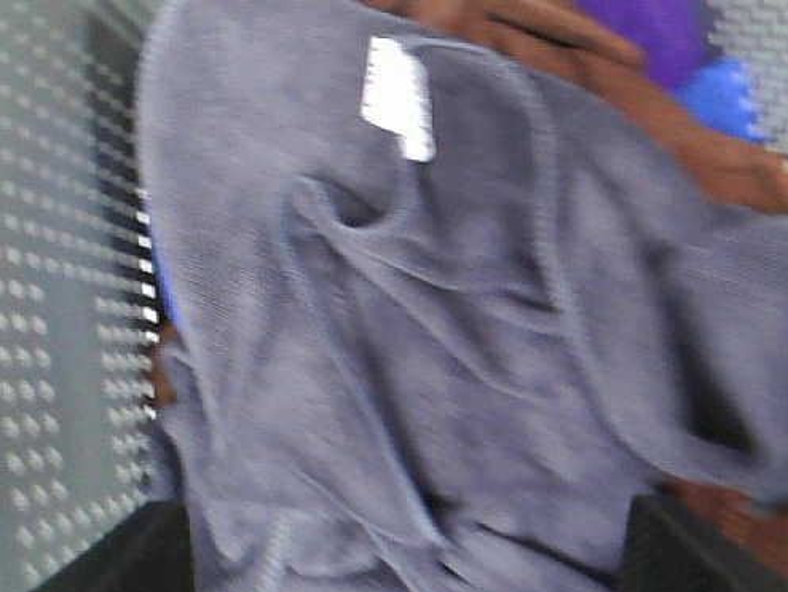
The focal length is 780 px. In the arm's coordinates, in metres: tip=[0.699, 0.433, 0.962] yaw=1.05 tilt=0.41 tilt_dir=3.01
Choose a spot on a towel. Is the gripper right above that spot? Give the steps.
Towel: at (439, 367)
Where the gripper would land: (465, 445)
Error right in the picture ≈ -0.010 m
Error up in the picture ≈ 0.027 m
Picture right, in the arm's axes = (cos(yaw), sin(yaw)) = (cos(1.05), sin(1.05)) = (0.498, 0.867)
Picture up, in the arm's axes = (-sin(yaw), cos(yaw)) = (-0.867, 0.498)
Move = error right × picture right + error up × picture up = -0.010 × (0.498, 0.867) + 0.027 × (-0.867, 0.498) = (-0.028, 0.005) m
Goal = tip + move = (0.699, 0.433) + (-0.028, 0.005) = (0.671, 0.438) m
Distance to move = √((-0.028)² + 0.005²) = 0.028 m
Lined up (within 0.02 m)? 0.028 ≥ 0.02, so no
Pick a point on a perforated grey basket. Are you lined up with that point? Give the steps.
Perforated grey basket: at (42, 319)
Where the gripper would land: (465, 445)
Error right in the picture ≈ -0.132 m
Error up in the picture ≈ 0.041 m
Picture right, in the arm's axes = (cos(yaw), sin(yaw)) = (cos(1.05), sin(1.05)) = (0.498, 0.867)
Picture up, in the arm's axes = (-sin(yaw), cos(yaw)) = (-0.867, 0.498)
Move = error right × picture right + error up × picture up = -0.132 × (0.498, 0.867) + 0.041 × (-0.867, 0.498) = (-0.101, -0.094) m
Goal = tip + move = (0.699, 0.433) + (-0.101, -0.094) = (0.598, 0.339) m
Distance to move = √((-0.101)² + (-0.094)²) = 0.138 m
Lined up (within 0.02 m)? 0.138 ≥ 0.02, so no
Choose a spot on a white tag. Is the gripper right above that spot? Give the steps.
White tag: at (394, 96)
Where the gripper would land: (465, 445)
Error right in the picture ≈ -0.020 m
Error up in the picture ≈ 0.109 m
Picture right, in the arm's axes = (cos(yaw), sin(yaw)) = (cos(1.05), sin(1.05)) = (0.498, 0.867)
Picture up, in the arm's axes = (-sin(yaw), cos(yaw)) = (-0.867, 0.498)
Move = error right × picture right + error up × picture up = -0.020 × (0.498, 0.867) + 0.109 × (-0.867, 0.498) = (-0.104, 0.037) m
Goal = tip + move = (0.699, 0.433) + (-0.104, 0.037) = (0.595, 0.470) m
Distance to move = √((-0.104)² + 0.037²) = 0.110 m
Lined up (within 0.02 m)? 0.110 ≥ 0.02, so no
